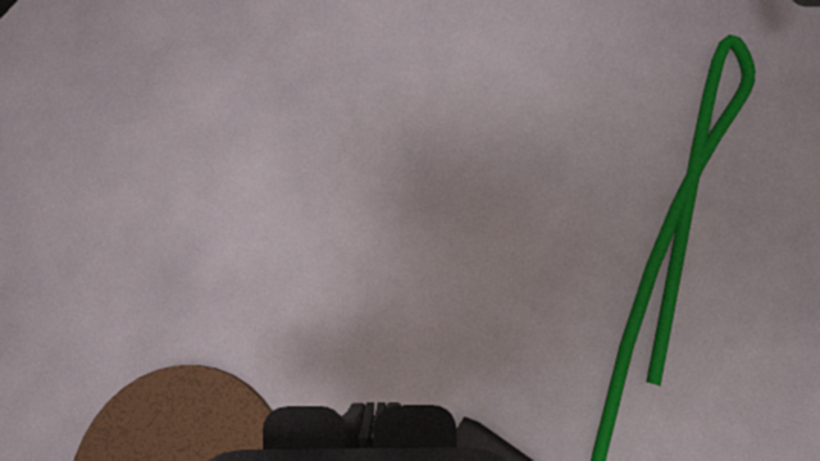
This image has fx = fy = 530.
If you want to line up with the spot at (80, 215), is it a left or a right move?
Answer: Left, no doubt.
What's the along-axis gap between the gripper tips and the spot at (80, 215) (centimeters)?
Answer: 12.8 cm ahead.
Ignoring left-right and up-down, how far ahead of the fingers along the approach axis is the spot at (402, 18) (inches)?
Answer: 4.9 in in the pointing direction.
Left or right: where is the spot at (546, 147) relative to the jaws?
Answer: From what I can see, right.
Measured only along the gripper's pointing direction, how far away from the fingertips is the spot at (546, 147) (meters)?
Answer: Around 0.093 m forward.
